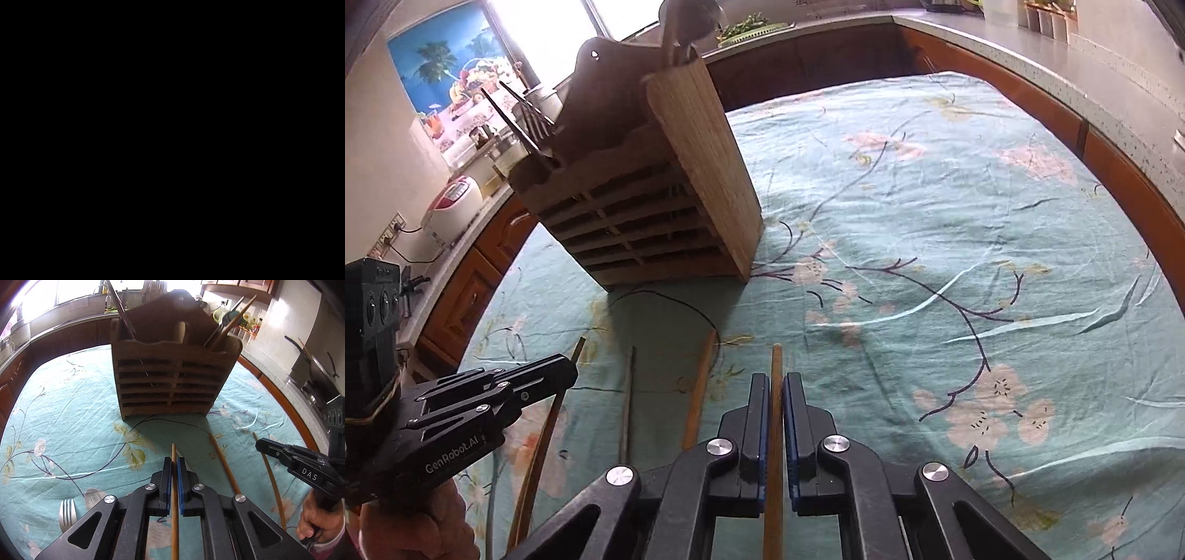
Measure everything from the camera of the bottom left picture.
Q1. I need to know: is the point at (129,506) nearer the camera than the point at (203,373) is?
A1. Yes

Q2. What depth would a depth sensor at the camera report for the point at (155,452) (millimetres)? No need to be exact.
A2. 177 millimetres

Q3. At what distance from the camera does the slatted wooden utensil holder located at (170,377) appear (millimetres)? No need to be exact.
A3. 155 millimetres

